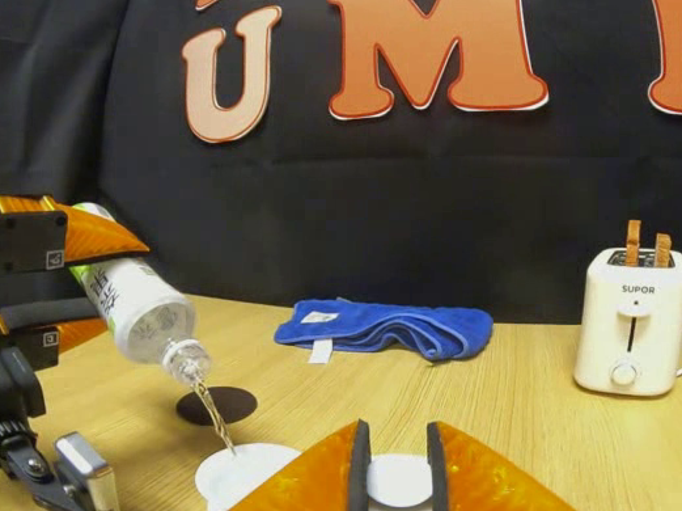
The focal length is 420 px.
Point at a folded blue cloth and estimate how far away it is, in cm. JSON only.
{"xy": [385, 329], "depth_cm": 60.0}
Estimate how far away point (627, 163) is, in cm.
51.6
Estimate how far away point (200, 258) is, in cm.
86.2
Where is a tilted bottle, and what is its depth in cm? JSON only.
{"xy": [134, 303], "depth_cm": 21.2}
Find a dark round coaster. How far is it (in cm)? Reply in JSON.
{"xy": [225, 401], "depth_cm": 42.1}
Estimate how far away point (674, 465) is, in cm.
24.1
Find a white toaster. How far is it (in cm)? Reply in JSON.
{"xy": [634, 322], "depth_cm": 36.3}
